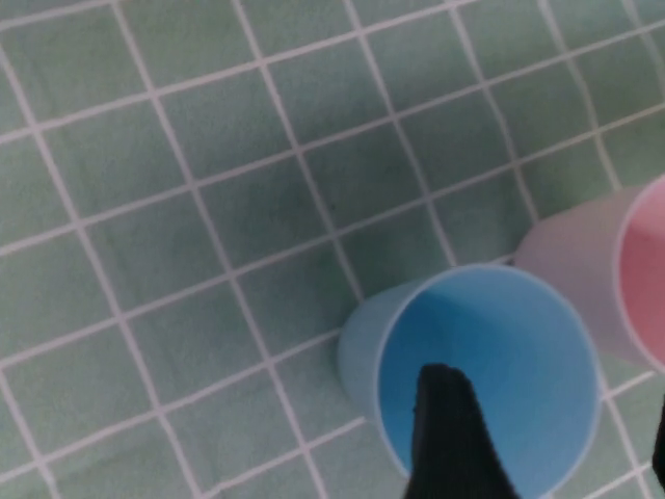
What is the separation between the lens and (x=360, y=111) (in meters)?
0.287

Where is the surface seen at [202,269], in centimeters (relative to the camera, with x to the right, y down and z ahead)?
(-5.3, 0.5, 27.0)

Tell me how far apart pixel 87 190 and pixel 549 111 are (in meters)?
0.214

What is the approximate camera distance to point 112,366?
26.8cm

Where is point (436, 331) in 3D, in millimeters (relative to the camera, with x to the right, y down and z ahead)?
(50, 32, 282)

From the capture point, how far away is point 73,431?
0.265m

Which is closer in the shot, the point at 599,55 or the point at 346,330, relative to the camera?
the point at 346,330

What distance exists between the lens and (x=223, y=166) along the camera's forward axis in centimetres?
27.5

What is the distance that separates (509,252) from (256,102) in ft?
0.444

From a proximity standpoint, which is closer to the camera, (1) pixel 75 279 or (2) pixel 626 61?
(1) pixel 75 279

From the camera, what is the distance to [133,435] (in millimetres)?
267

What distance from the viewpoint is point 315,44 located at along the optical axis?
0.285 meters

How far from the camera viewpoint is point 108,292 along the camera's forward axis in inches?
10.59

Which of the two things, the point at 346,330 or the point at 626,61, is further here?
the point at 626,61

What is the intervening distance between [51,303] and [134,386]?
49 mm

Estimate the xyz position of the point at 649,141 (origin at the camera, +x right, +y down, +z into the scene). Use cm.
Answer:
(15.9, -5.8, 31.2)

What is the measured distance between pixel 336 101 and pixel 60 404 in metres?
0.177

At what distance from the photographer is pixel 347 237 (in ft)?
0.924

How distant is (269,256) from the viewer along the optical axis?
274 millimetres

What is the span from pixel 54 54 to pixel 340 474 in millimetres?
217

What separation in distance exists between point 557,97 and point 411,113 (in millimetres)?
73
